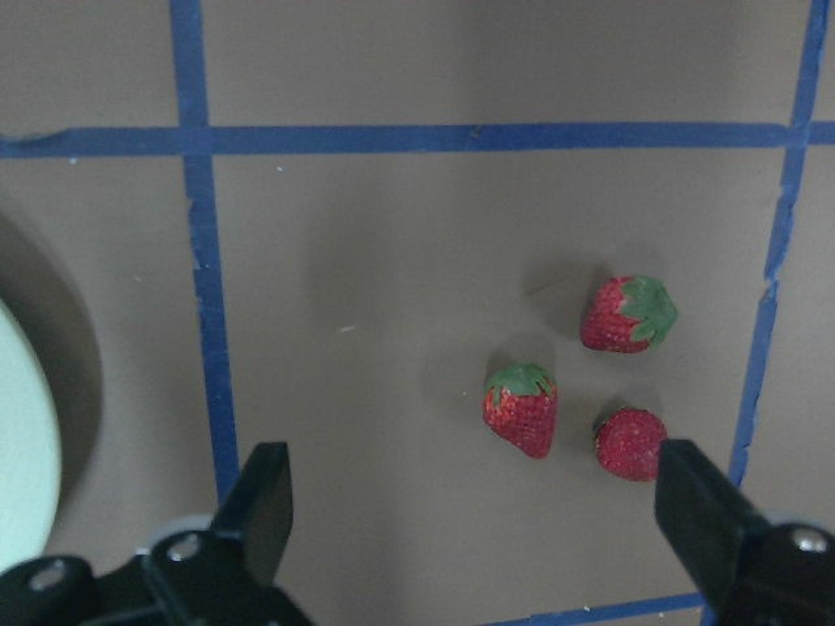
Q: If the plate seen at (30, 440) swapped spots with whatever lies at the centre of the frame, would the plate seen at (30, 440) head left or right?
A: Right.
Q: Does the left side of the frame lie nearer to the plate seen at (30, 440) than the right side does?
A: Yes.
